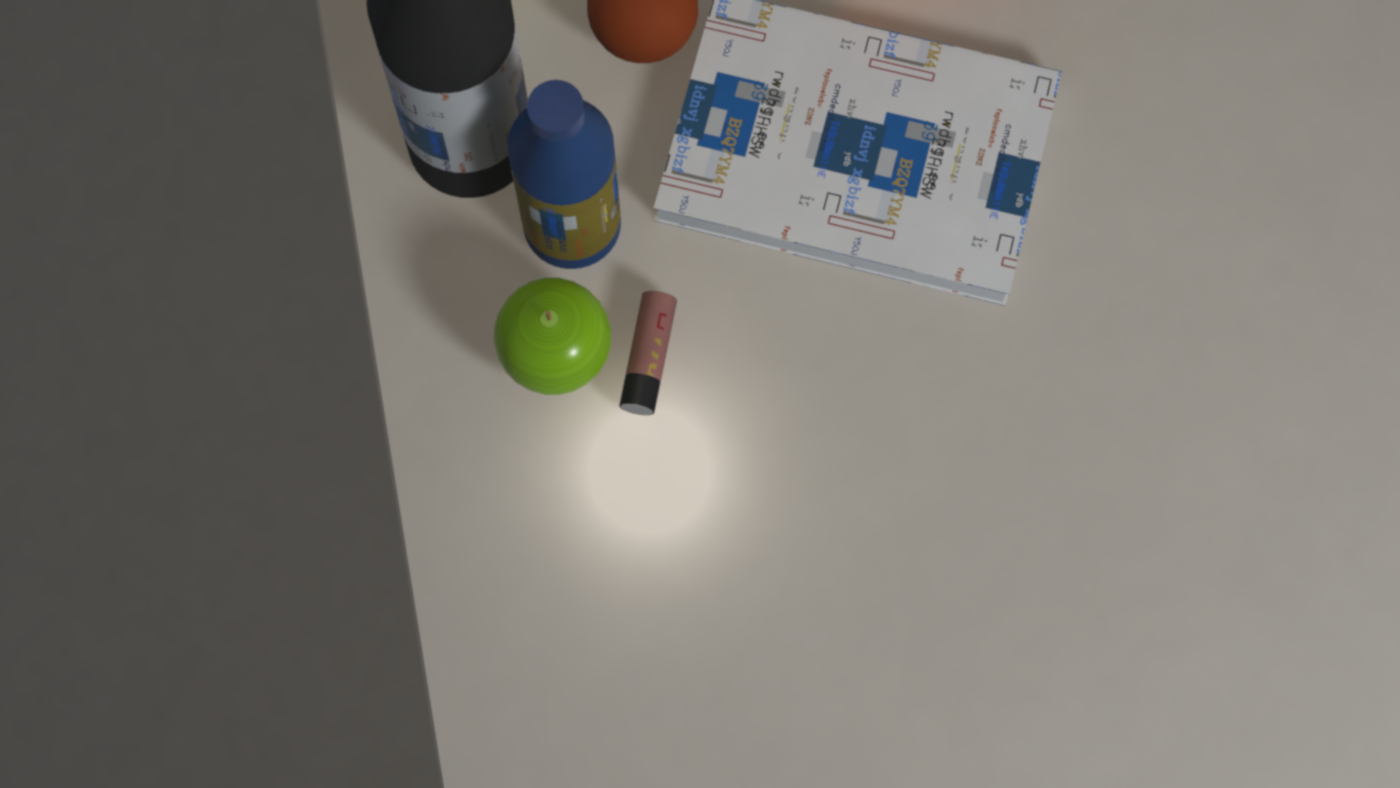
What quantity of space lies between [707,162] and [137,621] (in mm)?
996

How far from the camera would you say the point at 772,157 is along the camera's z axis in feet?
4.70

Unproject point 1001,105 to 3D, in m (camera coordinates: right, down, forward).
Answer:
(0.179, -0.171, 1.444)

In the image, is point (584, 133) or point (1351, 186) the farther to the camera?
point (1351, 186)

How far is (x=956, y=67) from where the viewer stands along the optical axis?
1.45 meters

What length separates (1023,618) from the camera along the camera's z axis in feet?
4.50

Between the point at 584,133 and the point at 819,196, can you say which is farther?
the point at 819,196

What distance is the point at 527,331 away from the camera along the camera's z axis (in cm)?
136.0

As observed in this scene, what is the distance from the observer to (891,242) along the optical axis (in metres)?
1.42

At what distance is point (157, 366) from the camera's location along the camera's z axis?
89.93 inches

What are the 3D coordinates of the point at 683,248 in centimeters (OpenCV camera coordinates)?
(-1.0, -8.6, 143.9)

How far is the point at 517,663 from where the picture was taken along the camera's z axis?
136.5 cm

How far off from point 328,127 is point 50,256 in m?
0.29

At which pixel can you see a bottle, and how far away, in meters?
(565, 177), 1.314 meters

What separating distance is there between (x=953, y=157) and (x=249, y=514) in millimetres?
1017

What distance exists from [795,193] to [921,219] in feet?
0.25

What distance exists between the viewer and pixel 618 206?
4.613ft
